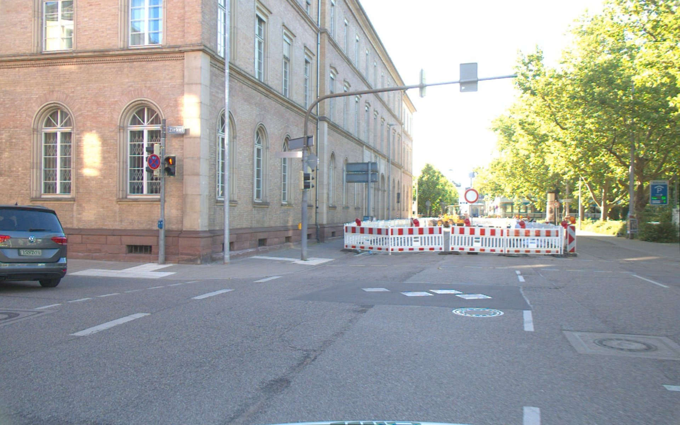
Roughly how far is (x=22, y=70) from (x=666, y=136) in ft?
105

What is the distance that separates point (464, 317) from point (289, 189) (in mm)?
17195

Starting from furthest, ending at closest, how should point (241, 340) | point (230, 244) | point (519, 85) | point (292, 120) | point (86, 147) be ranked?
point (519, 85)
point (292, 120)
point (230, 244)
point (86, 147)
point (241, 340)

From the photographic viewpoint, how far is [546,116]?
41144 millimetres

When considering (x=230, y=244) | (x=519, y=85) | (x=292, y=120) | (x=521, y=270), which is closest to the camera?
(x=521, y=270)

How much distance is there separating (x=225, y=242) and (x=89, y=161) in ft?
15.3

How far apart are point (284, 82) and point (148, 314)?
17381 mm

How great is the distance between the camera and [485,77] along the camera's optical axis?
18183 millimetres

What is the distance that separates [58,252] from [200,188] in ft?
19.8

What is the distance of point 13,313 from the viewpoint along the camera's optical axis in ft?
27.8

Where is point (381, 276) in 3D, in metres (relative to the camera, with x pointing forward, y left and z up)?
(13.77, -0.87, -1.56)

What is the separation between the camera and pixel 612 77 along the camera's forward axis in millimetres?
33462

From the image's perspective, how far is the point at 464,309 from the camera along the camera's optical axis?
8967 millimetres

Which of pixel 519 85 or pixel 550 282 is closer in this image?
pixel 550 282

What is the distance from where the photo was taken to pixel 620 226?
41254 mm

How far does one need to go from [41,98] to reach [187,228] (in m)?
6.24

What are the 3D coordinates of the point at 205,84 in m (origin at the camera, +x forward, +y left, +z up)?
(16.64, 4.07, 3.45)

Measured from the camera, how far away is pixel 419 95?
18.9 m

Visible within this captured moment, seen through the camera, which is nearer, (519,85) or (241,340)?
(241,340)

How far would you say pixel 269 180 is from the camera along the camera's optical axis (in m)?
22.0

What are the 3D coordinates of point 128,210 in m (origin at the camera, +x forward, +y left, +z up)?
(17.00, 6.47, -0.05)

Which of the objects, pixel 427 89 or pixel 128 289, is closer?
pixel 128 289

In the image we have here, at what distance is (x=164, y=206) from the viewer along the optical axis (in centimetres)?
1646
